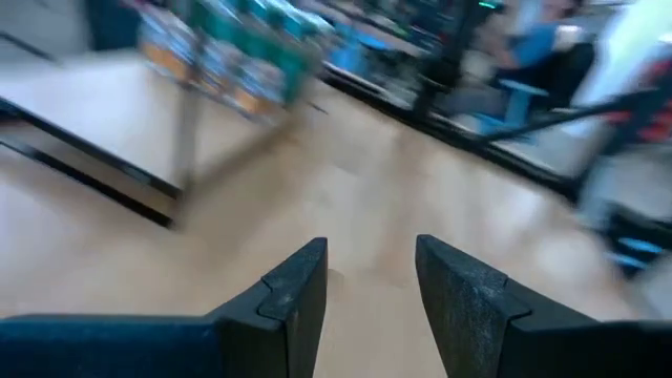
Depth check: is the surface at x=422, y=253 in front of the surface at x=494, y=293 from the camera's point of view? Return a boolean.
False
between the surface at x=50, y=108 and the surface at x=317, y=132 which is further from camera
surface at x=317, y=132
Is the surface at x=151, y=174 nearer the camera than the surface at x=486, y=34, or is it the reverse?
surface at x=151, y=174
